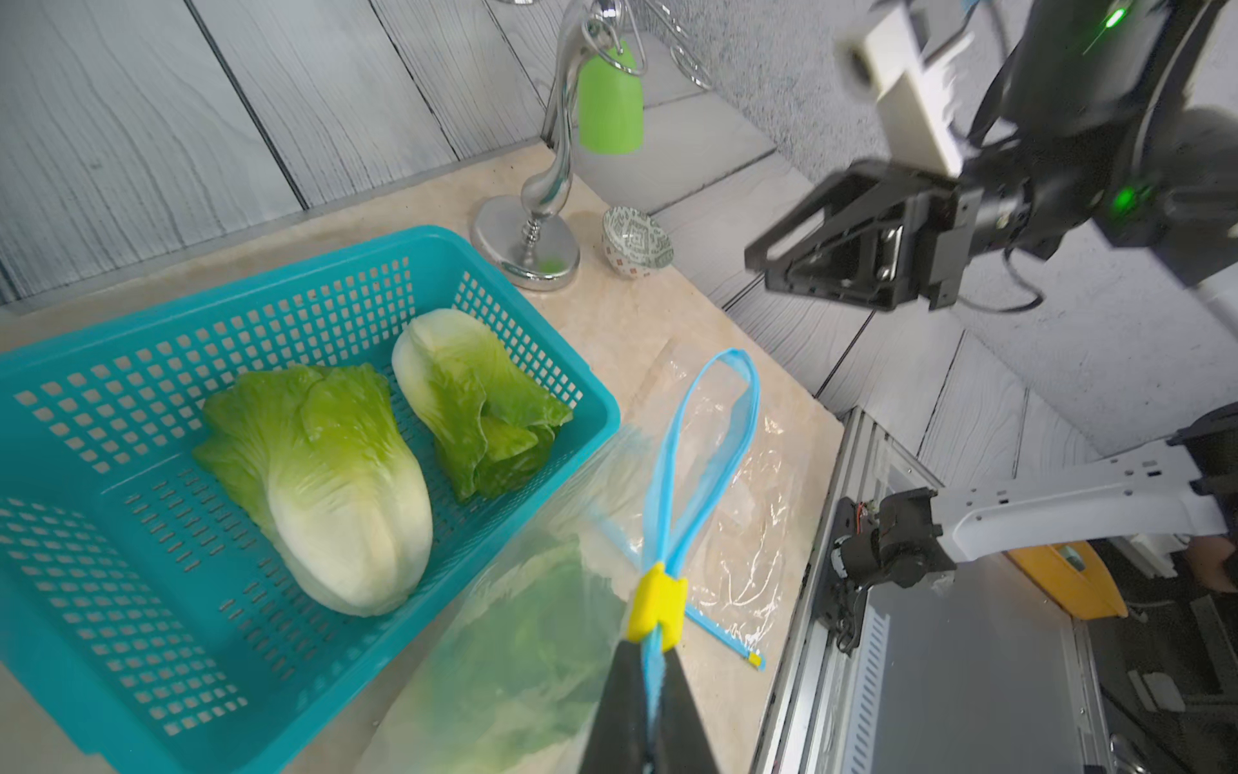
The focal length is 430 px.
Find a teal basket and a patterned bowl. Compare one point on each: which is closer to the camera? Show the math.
Teal basket: at (169, 643), depth: about 25.6 cm
Patterned bowl: at (638, 251), depth: about 63.3 cm
Compare the depths: 25.6 < 63.3
Closer: teal basket
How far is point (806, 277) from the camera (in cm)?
25.1
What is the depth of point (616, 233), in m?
0.627
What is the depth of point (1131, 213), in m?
0.230
